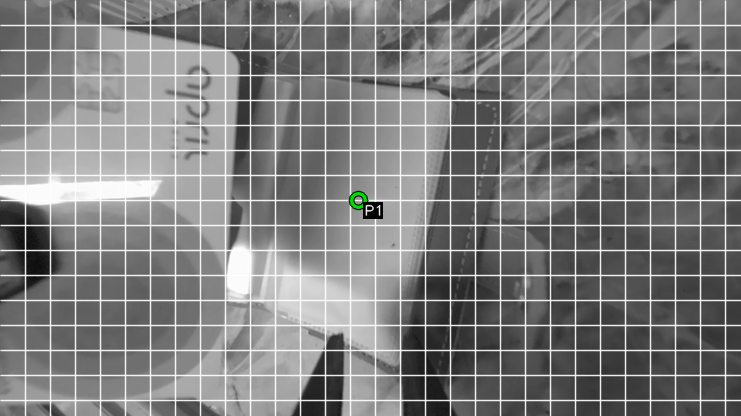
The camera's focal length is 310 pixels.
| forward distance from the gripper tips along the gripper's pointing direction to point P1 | 4.0 cm |
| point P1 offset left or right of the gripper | 0.4 cm left |
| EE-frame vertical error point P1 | 2.7 cm up |
